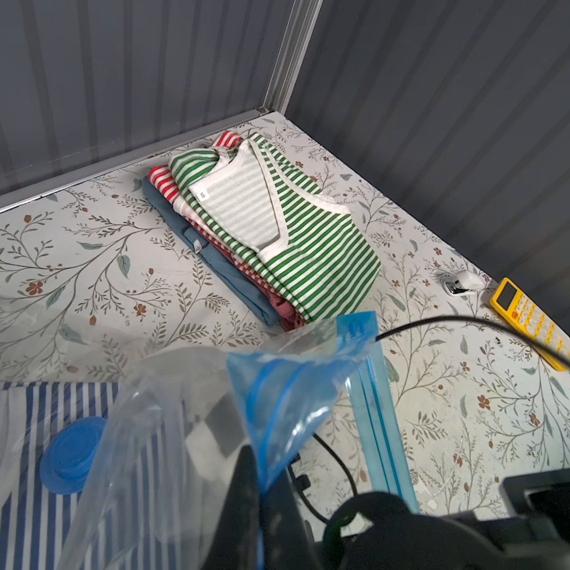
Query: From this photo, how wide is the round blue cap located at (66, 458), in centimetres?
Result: Approx. 3.7 cm.
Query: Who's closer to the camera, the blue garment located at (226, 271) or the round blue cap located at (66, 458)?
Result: The round blue cap.
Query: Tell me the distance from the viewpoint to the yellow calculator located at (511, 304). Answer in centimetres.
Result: Approx. 54.0 cm.
